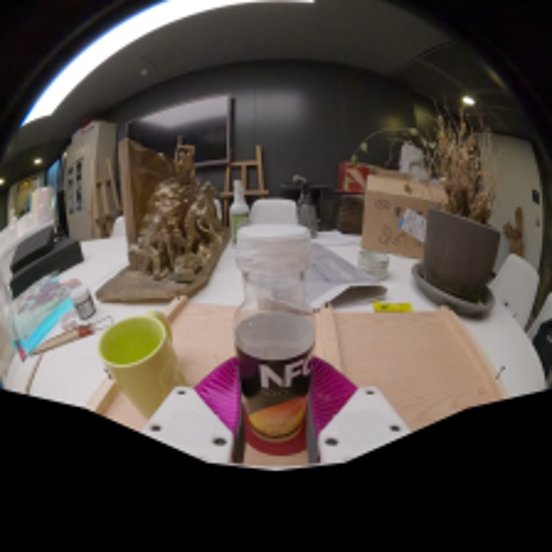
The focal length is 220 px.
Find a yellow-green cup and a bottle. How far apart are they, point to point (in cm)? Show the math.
Yellow-green cup: at (139, 353), depth ≈ 20.5 cm
Bottle: at (274, 321), depth ≈ 9.9 cm
Offset in the image plane ≈ 17.9 cm
Depth offset = 20.5 - 9.9 = 10.6 cm
Distance = √(offset in the image plane² + depth offset²) = √(17.9² + 10.6²) = 20.8 cm
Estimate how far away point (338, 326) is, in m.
0.341
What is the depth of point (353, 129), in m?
1.923
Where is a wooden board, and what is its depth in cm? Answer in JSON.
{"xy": [427, 365], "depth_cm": 23.5}
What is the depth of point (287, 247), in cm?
9.1
